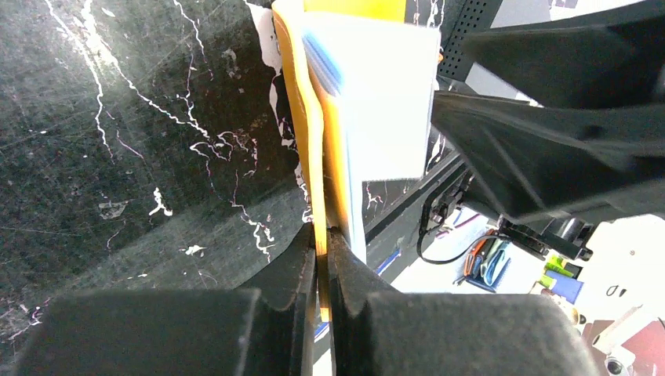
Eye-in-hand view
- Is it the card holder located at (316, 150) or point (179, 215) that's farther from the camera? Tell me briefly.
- Probably point (179, 215).
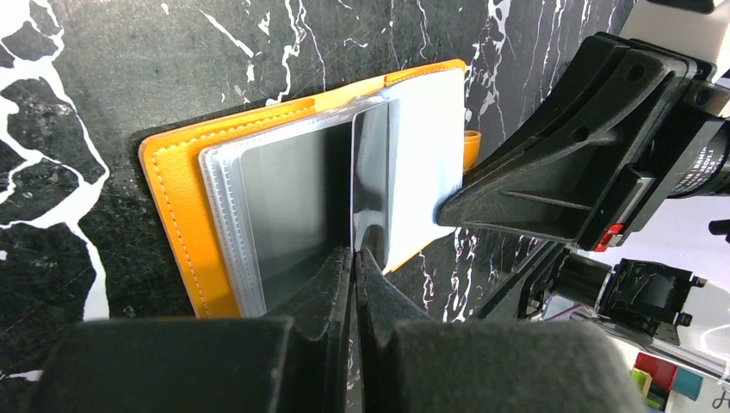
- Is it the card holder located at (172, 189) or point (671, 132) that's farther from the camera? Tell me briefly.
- Probably point (671, 132).
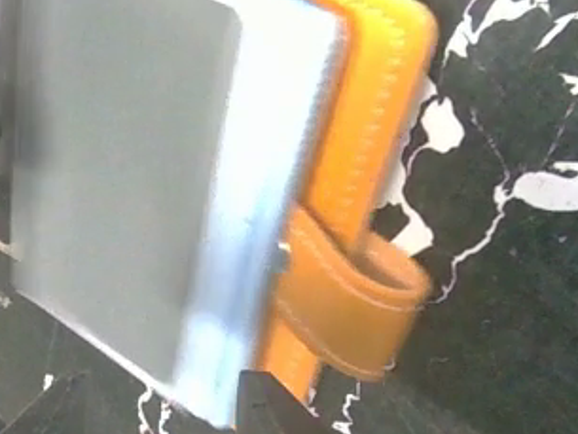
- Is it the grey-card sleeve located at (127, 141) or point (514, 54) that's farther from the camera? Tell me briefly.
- Probably the grey-card sleeve located at (127, 141).
